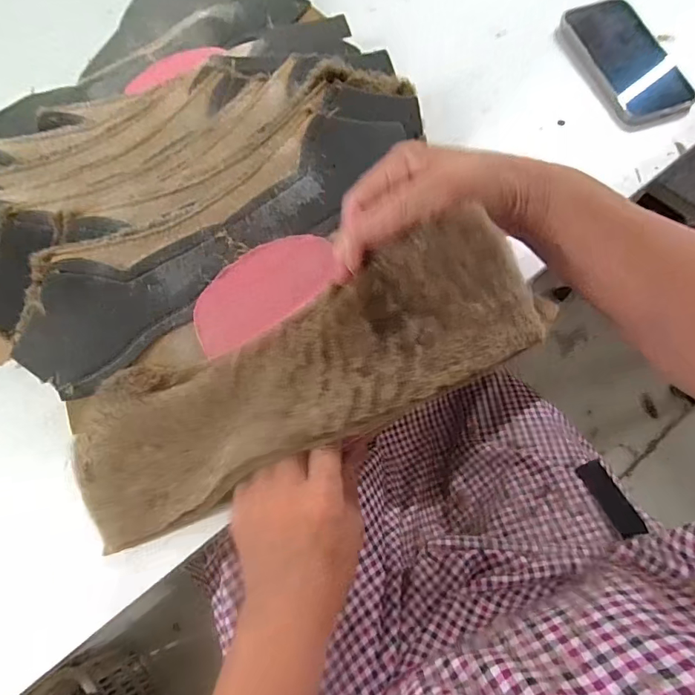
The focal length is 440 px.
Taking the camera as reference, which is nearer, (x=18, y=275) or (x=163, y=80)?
(x=18, y=275)

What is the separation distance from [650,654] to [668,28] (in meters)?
0.60

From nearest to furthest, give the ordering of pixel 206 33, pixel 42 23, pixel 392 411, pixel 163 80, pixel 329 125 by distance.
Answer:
pixel 392 411, pixel 329 125, pixel 163 80, pixel 206 33, pixel 42 23

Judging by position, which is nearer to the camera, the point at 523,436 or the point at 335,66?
the point at 335,66

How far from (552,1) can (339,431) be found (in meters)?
0.54

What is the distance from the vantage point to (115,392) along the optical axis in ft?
1.06

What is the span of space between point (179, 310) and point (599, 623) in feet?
1.11

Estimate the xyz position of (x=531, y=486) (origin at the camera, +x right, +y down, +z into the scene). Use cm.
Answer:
(20.3, 15.6, 48.2)

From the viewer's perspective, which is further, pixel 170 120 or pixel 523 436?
pixel 523 436

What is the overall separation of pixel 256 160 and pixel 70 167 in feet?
0.52

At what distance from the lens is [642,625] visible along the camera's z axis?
217 millimetres

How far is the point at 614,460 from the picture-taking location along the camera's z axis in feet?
3.34

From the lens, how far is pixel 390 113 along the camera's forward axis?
1.272 ft

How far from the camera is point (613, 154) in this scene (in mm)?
438

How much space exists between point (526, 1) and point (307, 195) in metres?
0.38

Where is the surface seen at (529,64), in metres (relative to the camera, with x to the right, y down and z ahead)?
(0.191, -0.295, 0.482)

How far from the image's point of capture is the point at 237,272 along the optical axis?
1.152 ft

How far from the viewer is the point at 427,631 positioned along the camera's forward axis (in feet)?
1.16

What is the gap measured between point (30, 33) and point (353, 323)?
0.67 metres

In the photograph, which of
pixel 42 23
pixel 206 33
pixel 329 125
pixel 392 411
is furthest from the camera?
pixel 42 23

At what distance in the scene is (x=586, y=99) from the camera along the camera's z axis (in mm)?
462

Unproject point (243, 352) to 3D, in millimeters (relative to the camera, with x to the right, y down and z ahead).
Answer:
(-80, 5, 336)

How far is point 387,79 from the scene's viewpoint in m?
0.39
